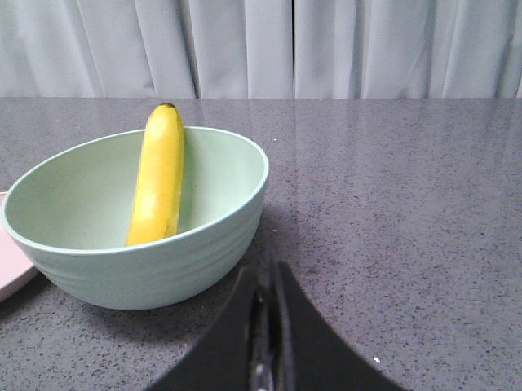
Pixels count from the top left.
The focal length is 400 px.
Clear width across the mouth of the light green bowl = 19.3 cm
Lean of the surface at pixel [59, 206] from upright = 19°
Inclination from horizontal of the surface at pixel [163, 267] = 77°
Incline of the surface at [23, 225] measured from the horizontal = 71°
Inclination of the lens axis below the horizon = 31°
